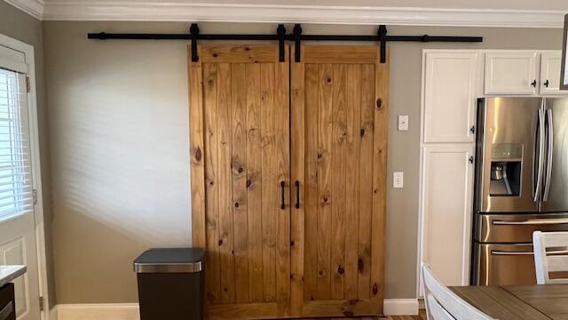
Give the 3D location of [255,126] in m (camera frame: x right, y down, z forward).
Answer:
(-0.22, -0.26, 2.73)

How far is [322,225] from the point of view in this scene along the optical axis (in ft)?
9.27

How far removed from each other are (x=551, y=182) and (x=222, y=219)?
2.56 m

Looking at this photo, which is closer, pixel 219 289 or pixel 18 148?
pixel 18 148

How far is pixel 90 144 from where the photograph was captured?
2709 mm

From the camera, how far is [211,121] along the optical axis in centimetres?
272

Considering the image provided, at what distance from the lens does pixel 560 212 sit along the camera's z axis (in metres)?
2.78

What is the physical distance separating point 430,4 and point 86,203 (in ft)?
9.90

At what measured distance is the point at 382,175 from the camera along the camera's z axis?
281 cm

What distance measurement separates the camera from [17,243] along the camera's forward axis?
2.34 meters

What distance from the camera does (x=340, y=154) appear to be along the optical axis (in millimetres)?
2793

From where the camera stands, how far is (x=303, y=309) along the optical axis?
2.84m

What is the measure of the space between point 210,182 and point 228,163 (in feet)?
0.67

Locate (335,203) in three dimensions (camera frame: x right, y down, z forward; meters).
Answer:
(0.41, 0.34, 2.82)

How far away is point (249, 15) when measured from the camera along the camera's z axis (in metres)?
2.67

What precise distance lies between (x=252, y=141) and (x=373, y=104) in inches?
39.0

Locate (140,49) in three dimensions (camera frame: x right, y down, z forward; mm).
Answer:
(-1083, -835, 2672)

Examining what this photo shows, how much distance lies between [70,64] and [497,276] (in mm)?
3685

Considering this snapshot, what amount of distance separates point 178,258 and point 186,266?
12 cm
